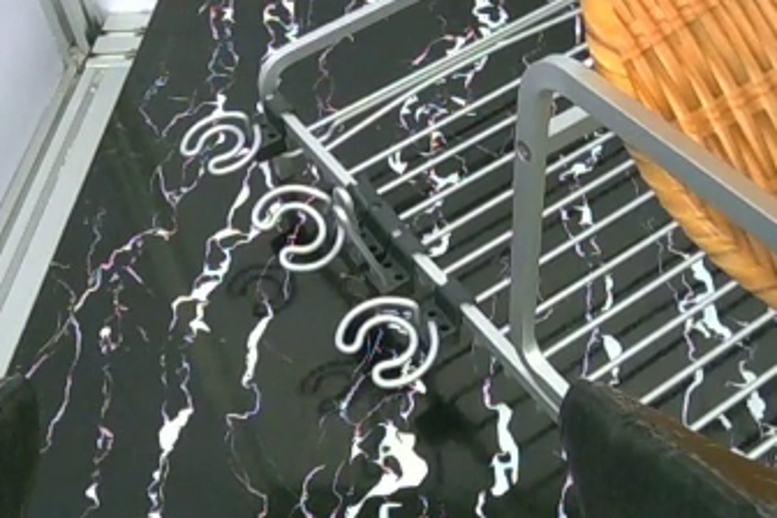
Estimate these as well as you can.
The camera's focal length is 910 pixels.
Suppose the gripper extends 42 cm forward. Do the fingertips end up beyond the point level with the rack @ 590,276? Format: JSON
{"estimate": true}
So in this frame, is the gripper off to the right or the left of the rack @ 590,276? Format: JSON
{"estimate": "left"}
